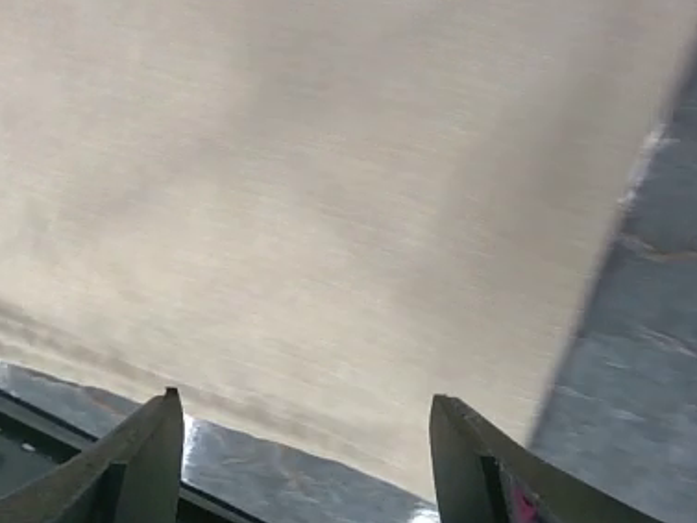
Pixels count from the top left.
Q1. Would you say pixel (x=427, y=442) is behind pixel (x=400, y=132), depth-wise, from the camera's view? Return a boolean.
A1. true

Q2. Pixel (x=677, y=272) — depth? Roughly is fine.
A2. I'd say 22 cm.

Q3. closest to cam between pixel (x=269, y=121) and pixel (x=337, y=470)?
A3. That's pixel (x=269, y=121).

